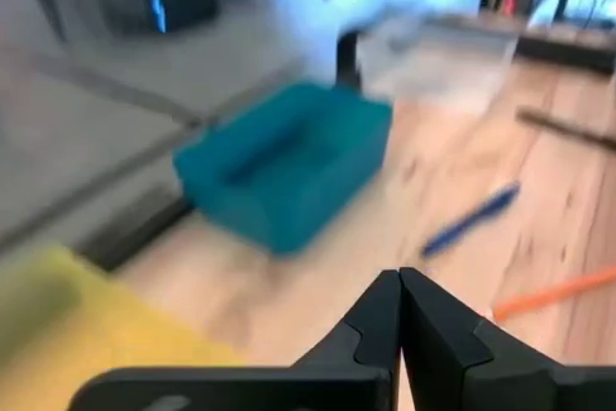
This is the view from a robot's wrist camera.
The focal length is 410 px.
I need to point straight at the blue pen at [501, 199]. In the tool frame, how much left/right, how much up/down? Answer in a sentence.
To line the gripper up with the blue pen at [501, 199] in its own frame, it should move 12.4 cm right and 6.2 cm down.
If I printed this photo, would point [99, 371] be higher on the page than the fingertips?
No.
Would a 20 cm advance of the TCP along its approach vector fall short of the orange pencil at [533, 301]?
no
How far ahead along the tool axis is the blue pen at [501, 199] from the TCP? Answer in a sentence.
Along where the gripper points, the separation between its tips and the blue pen at [501, 199] is 27.3 cm.
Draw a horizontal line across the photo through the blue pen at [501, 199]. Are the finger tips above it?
No.
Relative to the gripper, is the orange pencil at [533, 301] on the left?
no
